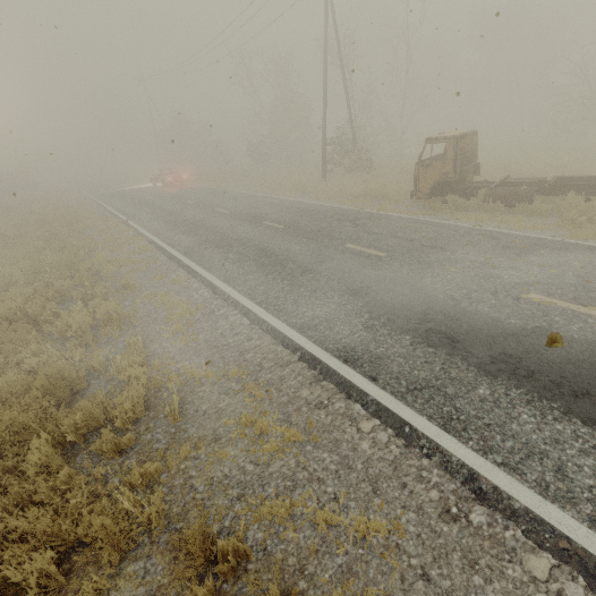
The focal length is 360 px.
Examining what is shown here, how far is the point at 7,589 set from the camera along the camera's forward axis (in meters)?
3.46

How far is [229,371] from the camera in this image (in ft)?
18.9

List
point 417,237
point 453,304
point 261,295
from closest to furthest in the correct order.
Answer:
point 453,304
point 261,295
point 417,237

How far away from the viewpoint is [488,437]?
386 centimetres

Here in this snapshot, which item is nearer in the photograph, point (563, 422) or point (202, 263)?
point (563, 422)

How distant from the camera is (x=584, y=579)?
275 cm

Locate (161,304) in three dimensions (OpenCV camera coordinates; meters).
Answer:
(-3.27, 0.14, 8.84)

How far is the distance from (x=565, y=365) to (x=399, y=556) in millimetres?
3257

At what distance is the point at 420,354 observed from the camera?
5.29m

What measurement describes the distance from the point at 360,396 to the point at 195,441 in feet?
7.25

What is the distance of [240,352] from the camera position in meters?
6.40

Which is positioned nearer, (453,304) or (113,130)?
(453,304)

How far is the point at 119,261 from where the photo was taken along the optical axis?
1233 centimetres

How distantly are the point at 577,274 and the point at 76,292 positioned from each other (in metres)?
11.3

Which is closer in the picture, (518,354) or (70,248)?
(518,354)

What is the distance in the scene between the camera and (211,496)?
155 inches

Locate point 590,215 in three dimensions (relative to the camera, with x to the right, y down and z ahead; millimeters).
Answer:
(8351, -2347, 10031)

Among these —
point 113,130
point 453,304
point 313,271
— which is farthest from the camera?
point 113,130

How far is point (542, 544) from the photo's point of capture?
2.99 m

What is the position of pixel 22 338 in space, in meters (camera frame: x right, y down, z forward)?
(-5.67, 0.82, 7.67)
